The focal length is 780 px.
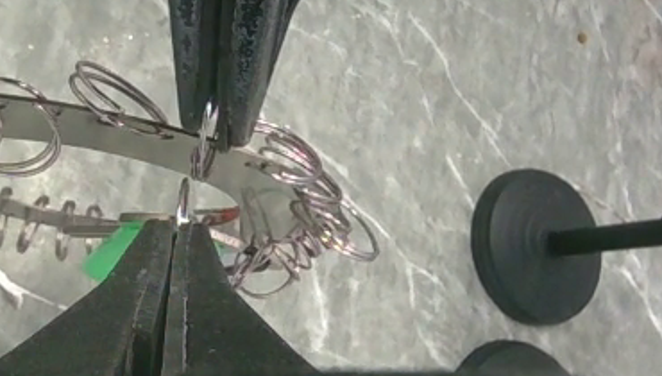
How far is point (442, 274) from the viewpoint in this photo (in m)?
0.540

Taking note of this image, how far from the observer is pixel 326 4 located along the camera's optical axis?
52.4 cm

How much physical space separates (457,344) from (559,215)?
0.123 m

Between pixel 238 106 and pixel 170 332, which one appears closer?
pixel 170 332

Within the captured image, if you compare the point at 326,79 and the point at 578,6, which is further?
the point at 578,6

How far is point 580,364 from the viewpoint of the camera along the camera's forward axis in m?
0.595

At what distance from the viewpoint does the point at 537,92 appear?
61.8cm

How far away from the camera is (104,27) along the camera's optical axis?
43.5 cm

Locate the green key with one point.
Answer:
(115,247)

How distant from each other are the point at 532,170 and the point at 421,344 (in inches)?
6.10

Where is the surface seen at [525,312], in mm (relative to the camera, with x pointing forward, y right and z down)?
(558, 128, 83)

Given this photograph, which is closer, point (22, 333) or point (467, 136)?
point (22, 333)

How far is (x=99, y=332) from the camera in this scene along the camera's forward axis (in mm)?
88

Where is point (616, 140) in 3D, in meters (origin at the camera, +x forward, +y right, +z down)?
(0.656, 0.222, -0.039)

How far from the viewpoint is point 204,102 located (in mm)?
138

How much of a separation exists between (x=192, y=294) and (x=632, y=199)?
1.986ft

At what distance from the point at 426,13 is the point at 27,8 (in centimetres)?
28.7

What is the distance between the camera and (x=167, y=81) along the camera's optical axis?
0.451 metres
